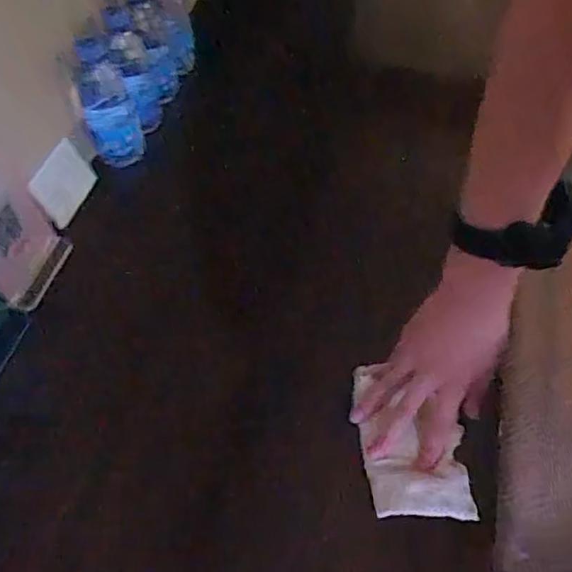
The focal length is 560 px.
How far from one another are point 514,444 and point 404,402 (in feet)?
0.352

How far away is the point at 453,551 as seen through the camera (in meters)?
0.564

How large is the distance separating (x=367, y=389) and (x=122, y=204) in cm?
41.6

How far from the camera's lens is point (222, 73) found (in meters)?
0.894

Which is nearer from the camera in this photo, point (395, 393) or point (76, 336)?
point (395, 393)

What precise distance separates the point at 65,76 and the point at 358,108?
0.480 m

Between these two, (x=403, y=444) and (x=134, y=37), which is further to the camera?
(x=134, y=37)

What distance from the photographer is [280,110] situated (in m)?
0.949

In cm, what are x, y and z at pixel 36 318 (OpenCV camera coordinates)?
(-27.5, 3.6, 62.6)

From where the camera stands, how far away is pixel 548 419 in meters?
0.491

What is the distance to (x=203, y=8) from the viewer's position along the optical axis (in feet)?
2.788

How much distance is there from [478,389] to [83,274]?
0.469 meters

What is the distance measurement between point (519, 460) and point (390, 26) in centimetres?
80.8

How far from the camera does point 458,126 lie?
1.021m

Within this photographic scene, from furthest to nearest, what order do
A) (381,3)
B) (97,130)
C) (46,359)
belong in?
1. (381,3)
2. (97,130)
3. (46,359)

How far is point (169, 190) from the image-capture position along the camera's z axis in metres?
0.796

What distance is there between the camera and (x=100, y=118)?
2.270 feet

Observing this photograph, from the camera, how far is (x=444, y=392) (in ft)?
1.659

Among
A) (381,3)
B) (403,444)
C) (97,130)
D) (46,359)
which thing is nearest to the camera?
(403,444)

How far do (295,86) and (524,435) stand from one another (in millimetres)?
664

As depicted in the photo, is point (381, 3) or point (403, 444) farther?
point (381, 3)

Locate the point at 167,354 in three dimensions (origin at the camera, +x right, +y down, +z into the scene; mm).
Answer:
(-150, 87, 720)

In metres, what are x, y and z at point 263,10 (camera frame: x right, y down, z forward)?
(-0.037, -0.452, 0.926)
